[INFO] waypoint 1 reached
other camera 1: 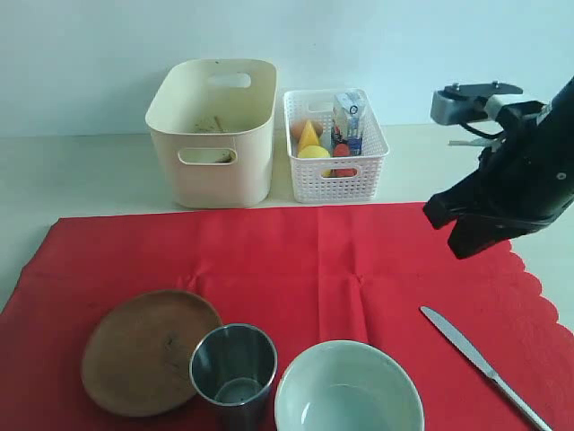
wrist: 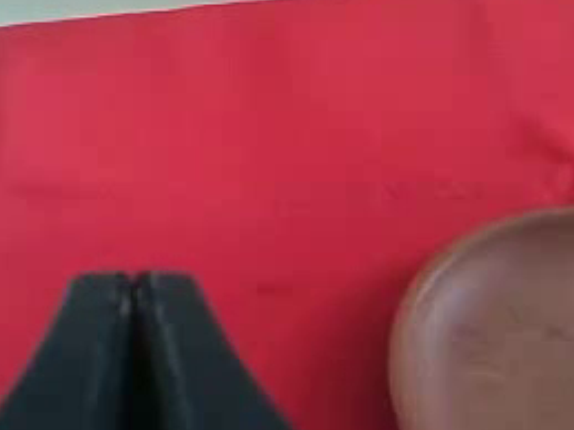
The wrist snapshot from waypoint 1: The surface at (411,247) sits 352 mm from the camera.
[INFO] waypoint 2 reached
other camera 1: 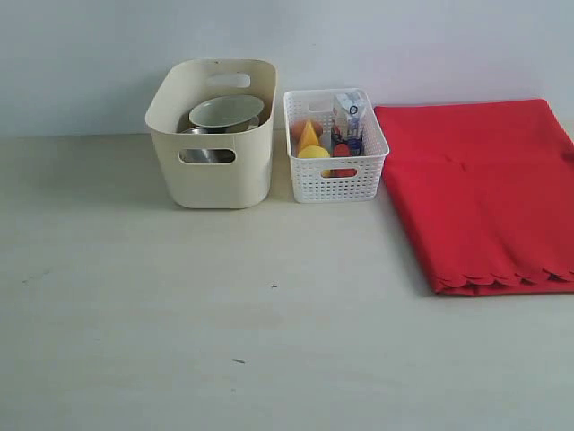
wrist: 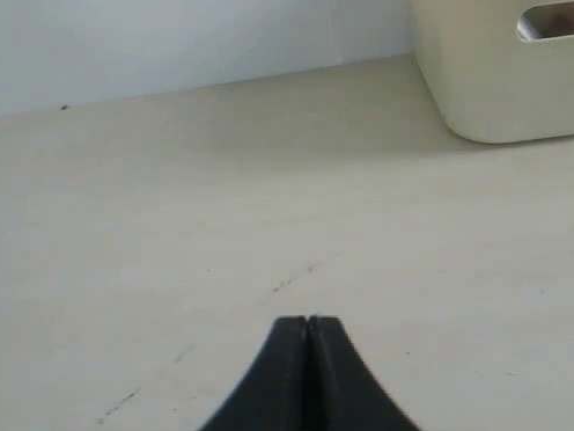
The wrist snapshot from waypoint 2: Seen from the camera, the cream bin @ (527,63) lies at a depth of 420 mm.
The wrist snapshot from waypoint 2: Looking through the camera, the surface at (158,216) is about 466 mm away.
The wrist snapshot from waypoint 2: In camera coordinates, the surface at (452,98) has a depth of 477 mm.
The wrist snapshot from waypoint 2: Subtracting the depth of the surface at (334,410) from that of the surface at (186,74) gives 573 mm.
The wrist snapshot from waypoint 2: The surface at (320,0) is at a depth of 608 mm.
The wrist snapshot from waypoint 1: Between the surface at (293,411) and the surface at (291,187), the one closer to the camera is the surface at (293,411).
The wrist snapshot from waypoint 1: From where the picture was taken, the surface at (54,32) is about 416 mm away.
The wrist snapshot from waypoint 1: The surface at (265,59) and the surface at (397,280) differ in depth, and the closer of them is the surface at (397,280).
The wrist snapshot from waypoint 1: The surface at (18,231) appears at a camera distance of 338 mm.
